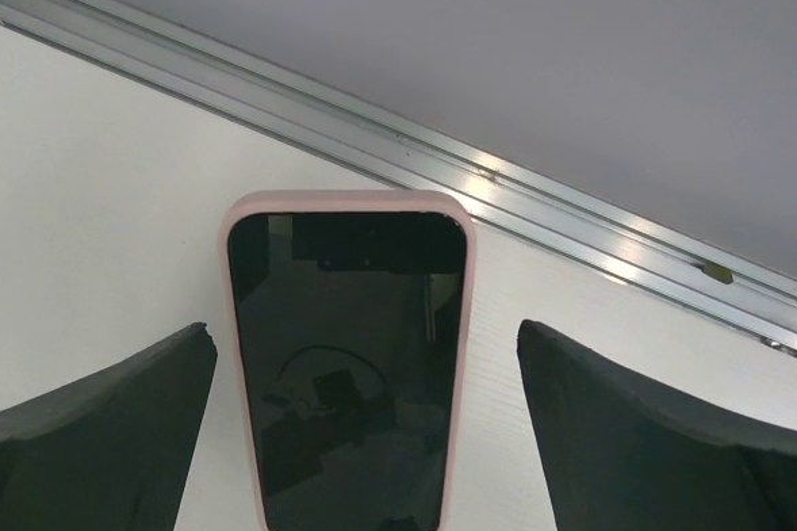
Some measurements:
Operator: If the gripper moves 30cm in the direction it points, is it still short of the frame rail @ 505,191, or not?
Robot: No
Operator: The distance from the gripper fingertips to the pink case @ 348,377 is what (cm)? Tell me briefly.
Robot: Measured from the fingertips, the pink case @ 348,377 is 3.3cm away.
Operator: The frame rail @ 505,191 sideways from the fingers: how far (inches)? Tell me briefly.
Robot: Measured left/right from the fingertips, the frame rail @ 505,191 sits 3.3in right.
